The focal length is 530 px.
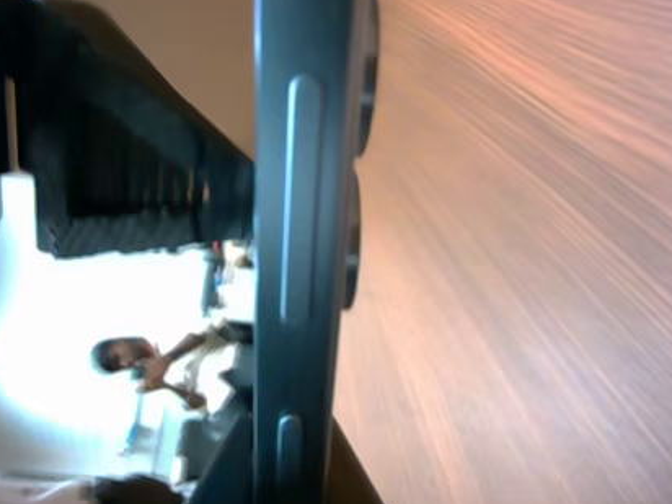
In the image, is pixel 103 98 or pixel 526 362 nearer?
pixel 103 98

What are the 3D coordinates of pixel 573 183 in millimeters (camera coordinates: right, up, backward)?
(78, 23, -181)

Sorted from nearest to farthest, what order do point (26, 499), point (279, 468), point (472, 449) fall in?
1. point (279, 468)
2. point (472, 449)
3. point (26, 499)

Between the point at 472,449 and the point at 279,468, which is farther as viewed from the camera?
the point at 472,449

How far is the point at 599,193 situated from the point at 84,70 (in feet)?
0.494

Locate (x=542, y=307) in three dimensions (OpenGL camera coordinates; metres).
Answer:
(0.070, -0.019, -0.188)

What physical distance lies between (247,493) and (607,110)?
0.526ft

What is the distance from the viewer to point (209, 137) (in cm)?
10.9

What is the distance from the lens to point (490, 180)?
0.229 m

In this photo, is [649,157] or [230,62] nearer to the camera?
[649,157]

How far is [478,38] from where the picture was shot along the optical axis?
0.834 feet

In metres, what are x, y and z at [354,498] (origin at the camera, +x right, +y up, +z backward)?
(0.002, -0.029, -0.064)

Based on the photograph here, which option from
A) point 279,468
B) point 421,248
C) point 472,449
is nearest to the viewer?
point 279,468

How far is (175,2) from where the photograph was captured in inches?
27.09

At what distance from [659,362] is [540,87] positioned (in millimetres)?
109

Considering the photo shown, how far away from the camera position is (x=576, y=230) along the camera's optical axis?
0.583 feet

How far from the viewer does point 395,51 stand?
0.359 meters

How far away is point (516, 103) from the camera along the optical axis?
218 millimetres

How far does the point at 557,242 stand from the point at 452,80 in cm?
12.3

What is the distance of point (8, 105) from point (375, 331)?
0.794 feet

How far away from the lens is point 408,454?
0.268 m

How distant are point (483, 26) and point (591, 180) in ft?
0.370

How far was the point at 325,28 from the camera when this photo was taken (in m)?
0.048
